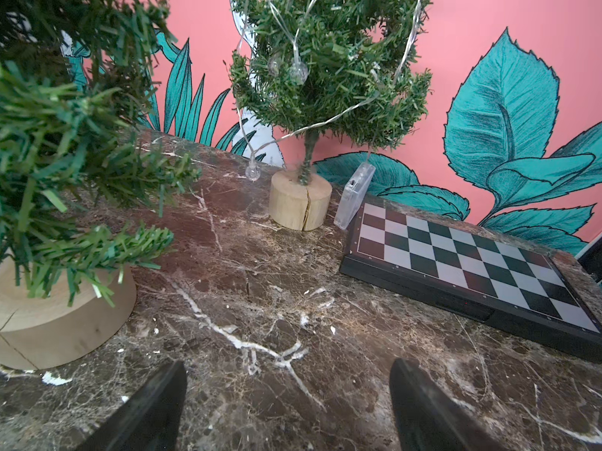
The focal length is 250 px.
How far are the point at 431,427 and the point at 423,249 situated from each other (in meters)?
0.304

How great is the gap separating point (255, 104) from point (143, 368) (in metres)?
0.249

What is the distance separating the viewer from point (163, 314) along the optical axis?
9.15 inches

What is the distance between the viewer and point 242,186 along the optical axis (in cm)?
45.4

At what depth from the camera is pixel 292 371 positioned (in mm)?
217

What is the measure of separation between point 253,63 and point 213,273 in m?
0.215

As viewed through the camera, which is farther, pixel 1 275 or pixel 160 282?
pixel 160 282

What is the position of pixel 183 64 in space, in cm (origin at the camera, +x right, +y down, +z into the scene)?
(-25.2, -32.0, 53.1)

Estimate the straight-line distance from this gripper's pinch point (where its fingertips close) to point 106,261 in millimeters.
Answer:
110

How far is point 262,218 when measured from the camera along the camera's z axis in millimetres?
386

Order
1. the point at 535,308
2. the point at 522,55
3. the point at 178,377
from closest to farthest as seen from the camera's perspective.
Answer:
the point at 178,377
the point at 535,308
the point at 522,55

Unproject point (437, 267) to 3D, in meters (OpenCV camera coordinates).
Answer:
(0.166, 0.049, 0.322)

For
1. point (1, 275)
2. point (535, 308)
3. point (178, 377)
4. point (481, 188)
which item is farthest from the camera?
point (481, 188)

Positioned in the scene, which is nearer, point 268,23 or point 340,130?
point 268,23

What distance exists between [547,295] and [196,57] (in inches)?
26.71

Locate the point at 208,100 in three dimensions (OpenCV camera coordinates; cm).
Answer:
(-20.6, -25.8, 55.3)

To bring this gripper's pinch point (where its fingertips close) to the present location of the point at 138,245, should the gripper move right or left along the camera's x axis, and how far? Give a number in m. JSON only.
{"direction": "left", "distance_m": 0.086}

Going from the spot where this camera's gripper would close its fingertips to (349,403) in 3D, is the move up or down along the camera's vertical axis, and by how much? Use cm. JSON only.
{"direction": "down", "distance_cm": 8.3}

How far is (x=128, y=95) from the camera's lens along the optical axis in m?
0.142

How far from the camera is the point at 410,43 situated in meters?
0.268

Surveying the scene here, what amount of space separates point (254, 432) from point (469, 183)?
51.5cm

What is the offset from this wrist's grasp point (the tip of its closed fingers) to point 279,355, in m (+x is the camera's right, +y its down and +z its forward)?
(-0.014, 0.057, 0.132)

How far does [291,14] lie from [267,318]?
10.08 inches

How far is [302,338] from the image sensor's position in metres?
0.242

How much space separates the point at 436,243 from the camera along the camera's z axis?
0.363 metres

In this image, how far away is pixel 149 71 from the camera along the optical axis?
0.467 feet
